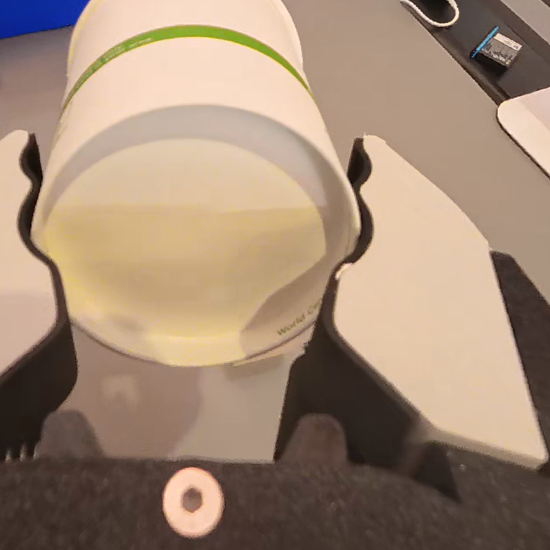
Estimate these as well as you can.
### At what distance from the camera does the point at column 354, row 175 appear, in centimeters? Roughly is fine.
12 centimeters.

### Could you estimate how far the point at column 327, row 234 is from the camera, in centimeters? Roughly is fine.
10 centimeters.

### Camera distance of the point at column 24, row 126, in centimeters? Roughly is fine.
39 centimeters.

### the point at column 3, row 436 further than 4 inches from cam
Nope.

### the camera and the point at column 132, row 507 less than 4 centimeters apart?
Nope.

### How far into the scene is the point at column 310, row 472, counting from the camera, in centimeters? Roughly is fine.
6 centimeters.

